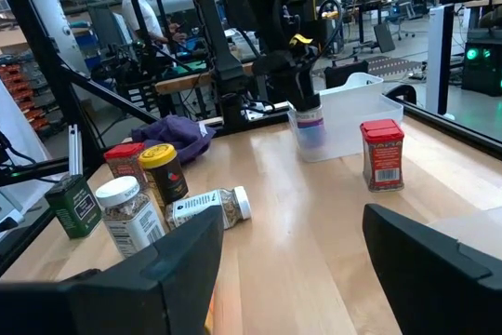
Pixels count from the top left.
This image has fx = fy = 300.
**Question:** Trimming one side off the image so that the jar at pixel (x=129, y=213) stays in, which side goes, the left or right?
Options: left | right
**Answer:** right

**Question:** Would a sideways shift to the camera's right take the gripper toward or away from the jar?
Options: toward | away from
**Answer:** away from

